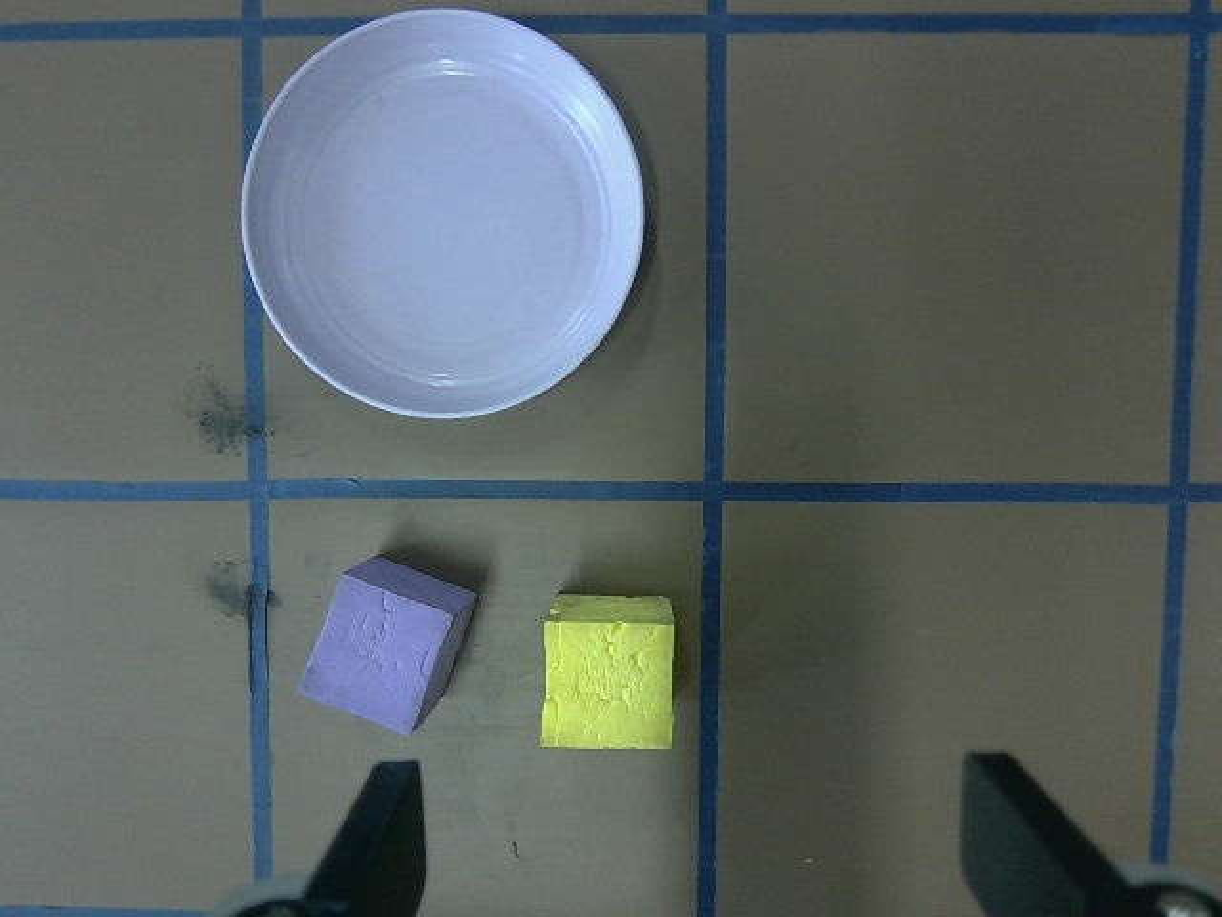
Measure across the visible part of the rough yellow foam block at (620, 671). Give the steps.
True size: about 5.7 cm
Endpoints: (547, 671), (671, 671)
Size in the image = 671 - 547 = 124 px
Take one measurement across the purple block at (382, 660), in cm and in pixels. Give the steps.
True size: about 7.4 cm
Endpoints: (361, 716), (416, 571)
Size in the image = sqrt((416 - 361)^2 + (716 - 571)^2) = 155 px
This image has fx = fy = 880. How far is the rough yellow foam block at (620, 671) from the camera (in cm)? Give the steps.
Distance = focal length * true size / size in the image = 880 * 5.7 / 124 = 40.5 cm
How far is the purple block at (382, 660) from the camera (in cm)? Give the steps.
Distance = focal length * true size / size in the image = 880 * 7.4 / 155 = 42.0 cm
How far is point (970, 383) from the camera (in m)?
0.457
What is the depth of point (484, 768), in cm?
47.5
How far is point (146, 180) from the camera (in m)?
0.463
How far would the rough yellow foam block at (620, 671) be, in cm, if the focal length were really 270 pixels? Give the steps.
Distance = focal length * true size / size in the image = 270 * 5.7 / 124 = 12.4 cm
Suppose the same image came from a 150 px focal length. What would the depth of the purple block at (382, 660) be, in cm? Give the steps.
Distance = focal length * true size / size in the image = 150 * 7.4 / 155 = 7.2 cm
